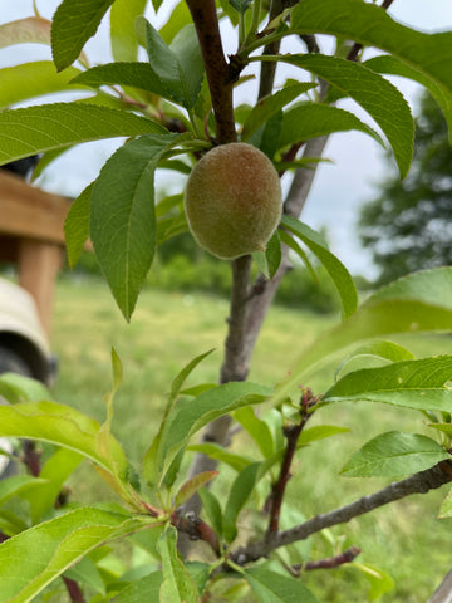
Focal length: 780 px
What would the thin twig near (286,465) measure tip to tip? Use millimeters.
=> roughly 65 millimetres
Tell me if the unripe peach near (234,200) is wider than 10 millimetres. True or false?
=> true
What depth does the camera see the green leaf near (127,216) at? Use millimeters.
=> roughly 239 millimetres
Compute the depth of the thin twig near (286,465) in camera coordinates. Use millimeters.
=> roughly 319 millimetres
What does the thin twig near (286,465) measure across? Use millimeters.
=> roughly 4 millimetres
